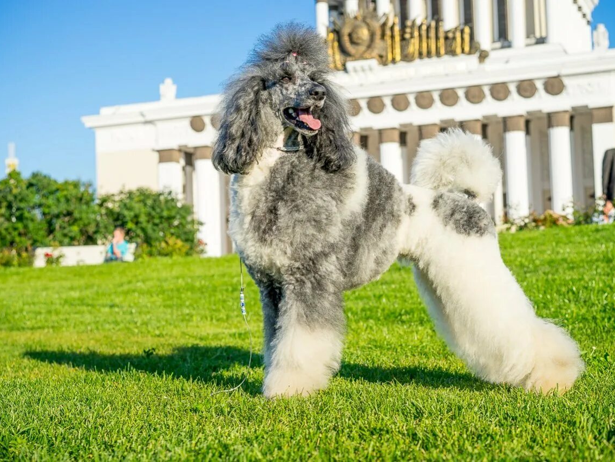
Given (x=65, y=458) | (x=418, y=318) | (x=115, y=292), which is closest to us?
(x=65, y=458)

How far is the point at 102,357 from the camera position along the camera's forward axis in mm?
7446

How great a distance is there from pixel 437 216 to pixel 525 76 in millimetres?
28448

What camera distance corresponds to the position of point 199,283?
1389cm

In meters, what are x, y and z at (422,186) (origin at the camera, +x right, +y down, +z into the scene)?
(0.80, -0.31, 5.22)

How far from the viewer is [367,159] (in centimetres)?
481

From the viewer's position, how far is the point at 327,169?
4514 mm

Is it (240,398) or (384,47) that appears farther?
(384,47)

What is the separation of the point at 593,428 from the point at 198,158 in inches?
1327

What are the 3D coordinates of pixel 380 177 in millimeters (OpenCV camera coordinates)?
(461, -341, 4752)

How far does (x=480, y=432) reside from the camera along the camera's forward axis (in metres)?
3.55

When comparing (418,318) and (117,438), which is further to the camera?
(418,318)

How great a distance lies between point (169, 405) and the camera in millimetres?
4570

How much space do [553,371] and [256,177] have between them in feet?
7.23

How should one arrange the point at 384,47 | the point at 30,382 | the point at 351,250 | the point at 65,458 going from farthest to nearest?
1. the point at 384,47
2. the point at 30,382
3. the point at 351,250
4. the point at 65,458

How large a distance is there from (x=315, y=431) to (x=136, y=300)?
969 centimetres

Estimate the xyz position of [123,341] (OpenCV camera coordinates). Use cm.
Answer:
(-219, 131, 895)

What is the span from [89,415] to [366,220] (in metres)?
1.97

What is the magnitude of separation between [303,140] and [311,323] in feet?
3.69

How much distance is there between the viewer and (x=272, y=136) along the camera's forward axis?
14.8 feet

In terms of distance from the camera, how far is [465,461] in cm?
314

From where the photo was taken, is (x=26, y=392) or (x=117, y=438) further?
(x=26, y=392)

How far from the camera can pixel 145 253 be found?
2352cm
